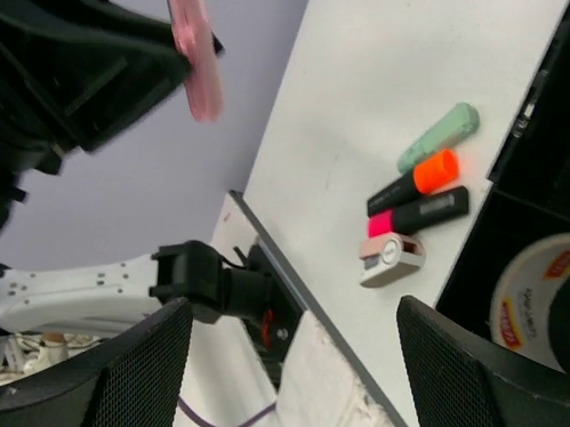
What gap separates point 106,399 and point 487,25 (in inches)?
15.24

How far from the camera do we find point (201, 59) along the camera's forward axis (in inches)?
8.94

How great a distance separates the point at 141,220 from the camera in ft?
2.64

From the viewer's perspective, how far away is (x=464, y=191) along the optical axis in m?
0.34

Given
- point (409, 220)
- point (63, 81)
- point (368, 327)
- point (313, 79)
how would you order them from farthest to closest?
point (313, 79) > point (368, 327) > point (409, 220) > point (63, 81)

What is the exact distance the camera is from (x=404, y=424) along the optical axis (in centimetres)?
34.4

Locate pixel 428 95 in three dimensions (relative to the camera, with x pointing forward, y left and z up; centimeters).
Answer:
(40.6, -13.0, 10.6)

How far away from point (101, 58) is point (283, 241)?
1.325 feet

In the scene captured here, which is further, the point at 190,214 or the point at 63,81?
the point at 190,214

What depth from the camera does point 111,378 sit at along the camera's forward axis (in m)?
0.08

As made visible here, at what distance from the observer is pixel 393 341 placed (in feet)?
1.24

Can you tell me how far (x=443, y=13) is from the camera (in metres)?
0.41

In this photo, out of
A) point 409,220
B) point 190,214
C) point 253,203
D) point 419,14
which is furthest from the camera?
point 190,214

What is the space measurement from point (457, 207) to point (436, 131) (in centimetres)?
7.5

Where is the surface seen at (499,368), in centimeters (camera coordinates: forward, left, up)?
(8.2, -4.1, -2.9)

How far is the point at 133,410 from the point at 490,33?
375mm

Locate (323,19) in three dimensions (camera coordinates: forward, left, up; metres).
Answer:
(0.647, -0.055, 0.273)

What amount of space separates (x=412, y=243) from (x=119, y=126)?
0.789 feet

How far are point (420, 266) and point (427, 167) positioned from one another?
0.08m

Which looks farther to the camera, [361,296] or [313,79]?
[313,79]

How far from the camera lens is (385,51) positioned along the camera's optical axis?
0.48 metres

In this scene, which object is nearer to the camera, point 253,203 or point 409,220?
point 409,220

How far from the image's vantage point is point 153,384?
104 millimetres
